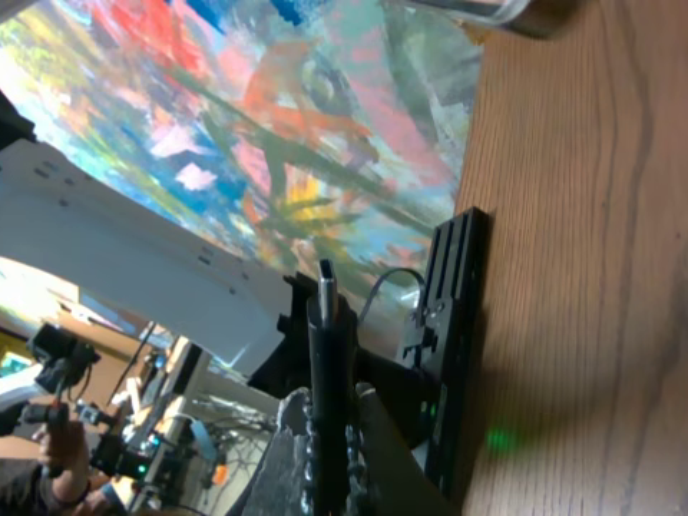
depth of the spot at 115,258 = 10.3in.
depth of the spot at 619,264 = 12.3in.
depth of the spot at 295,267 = 61.6in.
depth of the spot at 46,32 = 38.0in.
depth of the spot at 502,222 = 17.5in.
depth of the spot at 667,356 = 10.2in.
